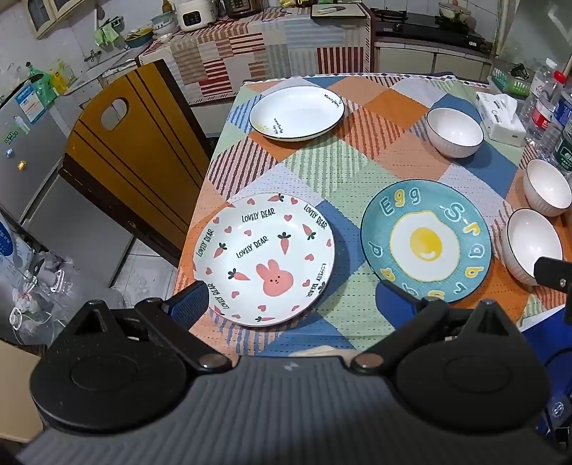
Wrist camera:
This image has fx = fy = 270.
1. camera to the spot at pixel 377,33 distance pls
112.7 centimetres.
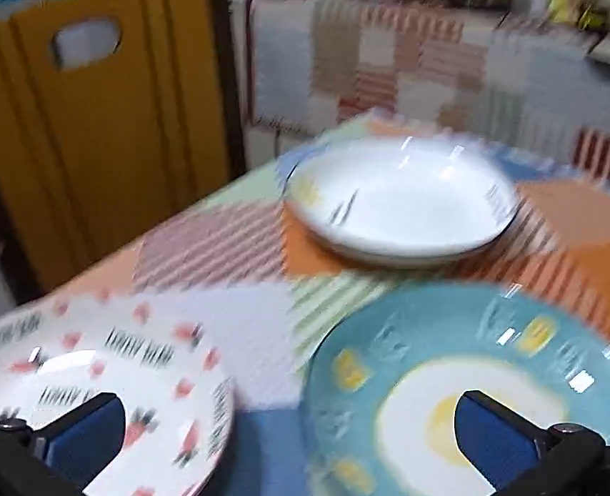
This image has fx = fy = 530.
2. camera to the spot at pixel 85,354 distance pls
32.4 centimetres.
